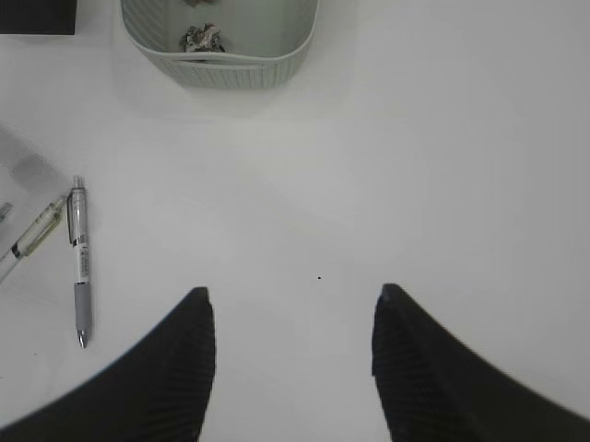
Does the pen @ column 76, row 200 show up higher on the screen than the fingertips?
Yep

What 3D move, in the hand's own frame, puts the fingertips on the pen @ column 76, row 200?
7.4 inches to the left / 3.6 inches down / 10.9 inches forward

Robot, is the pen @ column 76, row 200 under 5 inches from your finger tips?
Nope

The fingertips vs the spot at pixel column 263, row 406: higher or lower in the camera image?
Higher

